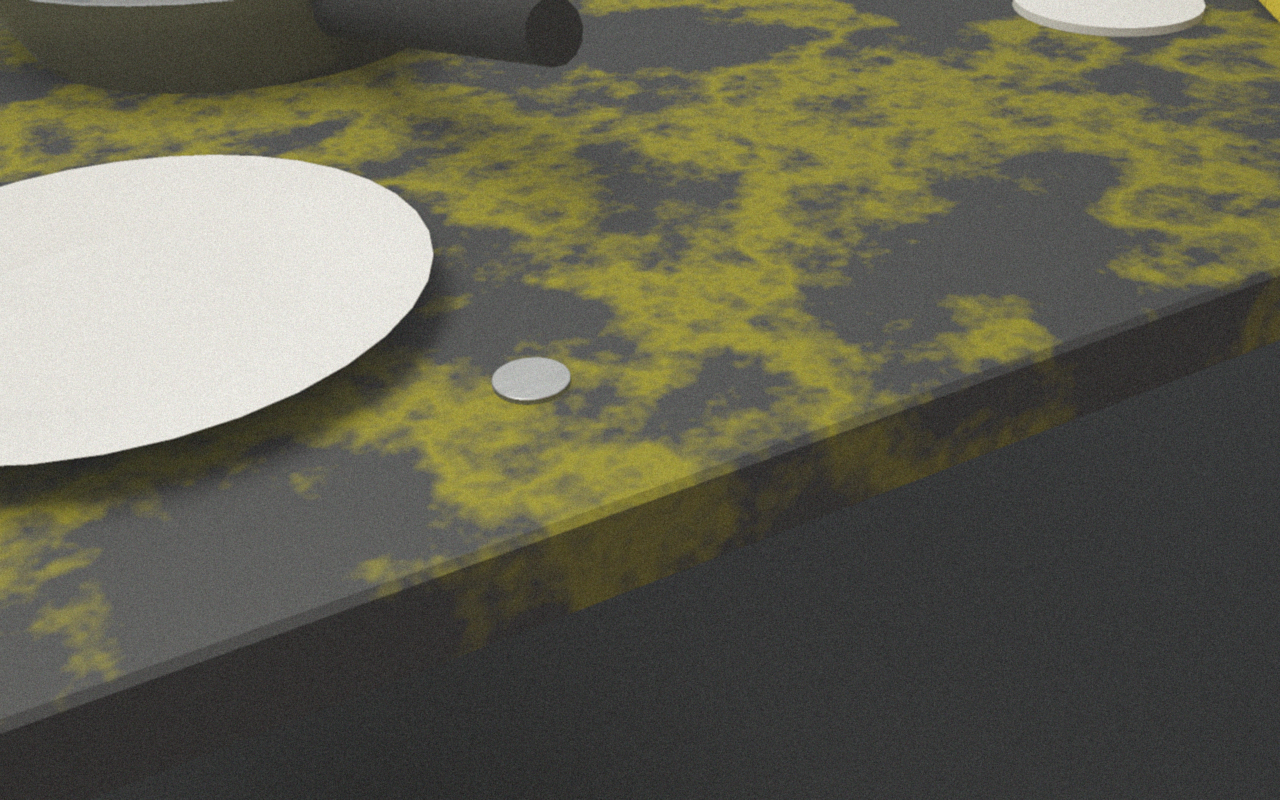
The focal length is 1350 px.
How far does the coin located at (531, 381) lie from the point of view of this shot?
Options: 8.6 centimeters | 17.9 centimeters | 37.3 centimeters | 77.6 centimeters
Answer:
37.3 centimeters
Work out how far the point at (431, 117) is from the camera's viewpoint.
Options: 114.9 centimeters | 54.8 centimeters
Answer:
54.8 centimeters
How far does the point at (49, 414) lie from the point of view of this shot?
Options: 71.3 centimeters | 35.7 centimeters
Answer:
35.7 centimeters
The point at (242, 8) vs the point at (205, 276), which is nearer the lens?
Options: the point at (242, 8) | the point at (205, 276)
Answer:
the point at (205, 276)
Estimate the distance from the camera to the point at (338, 432).
Options: 35.8 centimeters | 19.7 centimeters
Answer:
35.8 centimeters
